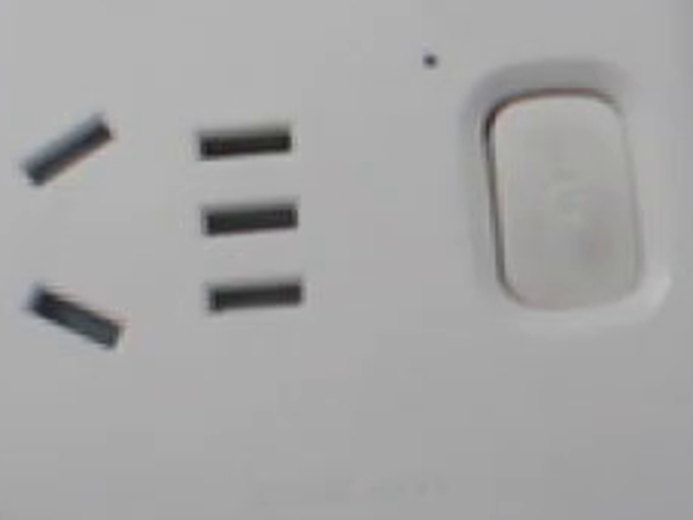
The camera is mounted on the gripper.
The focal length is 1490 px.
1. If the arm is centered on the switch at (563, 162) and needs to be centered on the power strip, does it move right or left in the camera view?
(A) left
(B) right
(A)
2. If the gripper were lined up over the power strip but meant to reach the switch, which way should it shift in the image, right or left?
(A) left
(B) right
(B)
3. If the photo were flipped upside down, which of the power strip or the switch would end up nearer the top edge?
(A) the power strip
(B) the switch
(A)
